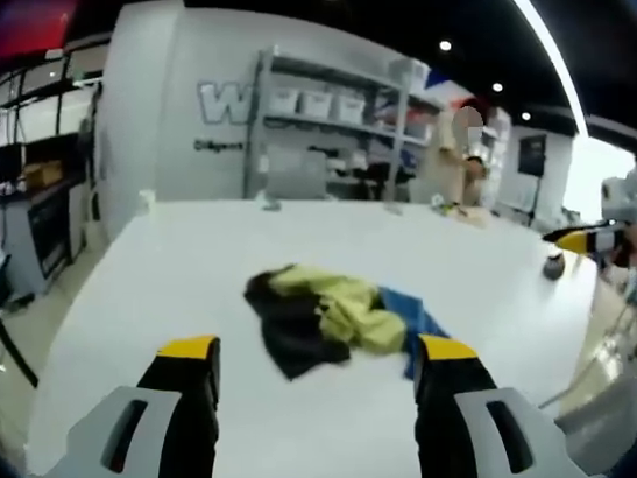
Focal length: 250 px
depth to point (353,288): 40 centimetres
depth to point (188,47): 177 centimetres
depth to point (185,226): 70 centimetres
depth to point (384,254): 71 centimetres
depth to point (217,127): 230 centimetres
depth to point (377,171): 280 centimetres
